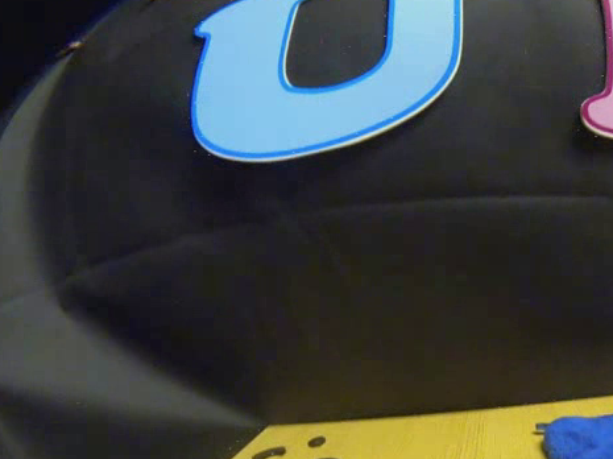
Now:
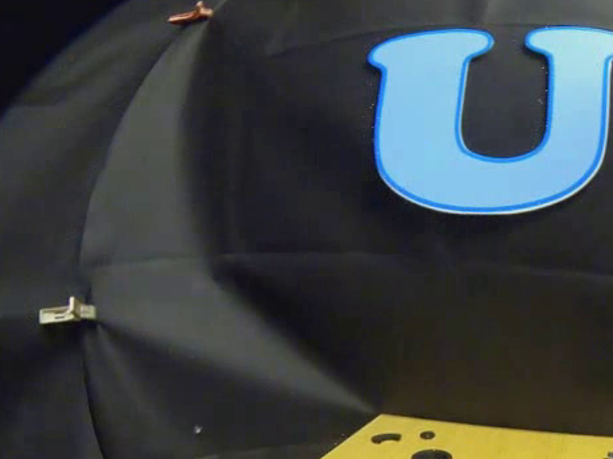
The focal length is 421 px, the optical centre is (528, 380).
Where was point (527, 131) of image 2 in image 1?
[365, 52]
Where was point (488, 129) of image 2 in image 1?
[318, 61]
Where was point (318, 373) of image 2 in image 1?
[187, 391]
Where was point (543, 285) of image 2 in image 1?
[407, 227]
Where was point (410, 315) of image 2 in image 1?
[261, 298]
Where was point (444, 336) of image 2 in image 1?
[305, 316]
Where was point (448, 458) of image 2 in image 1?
out of view
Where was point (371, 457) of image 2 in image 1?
out of view
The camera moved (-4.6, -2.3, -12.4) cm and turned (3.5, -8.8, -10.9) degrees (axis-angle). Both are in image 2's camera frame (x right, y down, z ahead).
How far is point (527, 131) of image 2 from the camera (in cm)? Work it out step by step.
Same point in image 1: (365, 52)
Lens distortion: too large to triangulate
Estimated depth ≈ 42.1 cm
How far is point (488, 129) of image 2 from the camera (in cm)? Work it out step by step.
Same point in image 1: (318, 61)
Lens distortion: too large to triangulate
Estimated depth ≈ 42.3 cm
